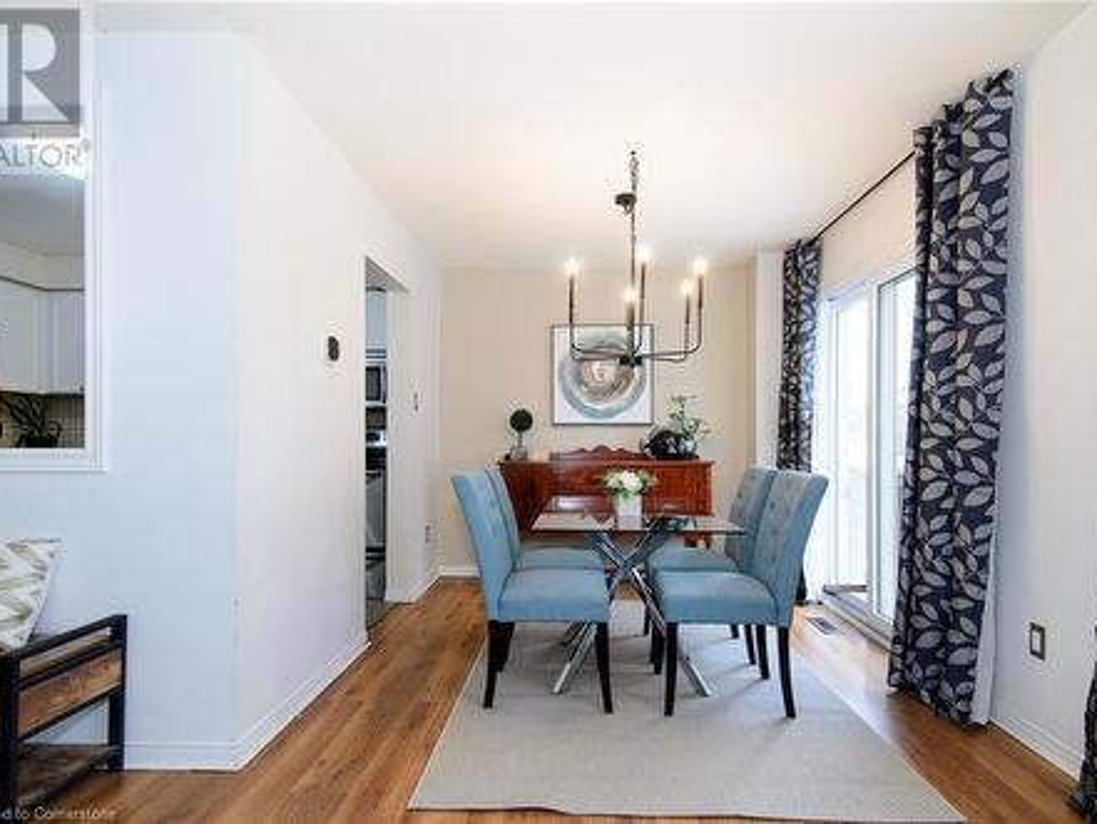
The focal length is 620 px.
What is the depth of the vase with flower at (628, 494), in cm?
301.2
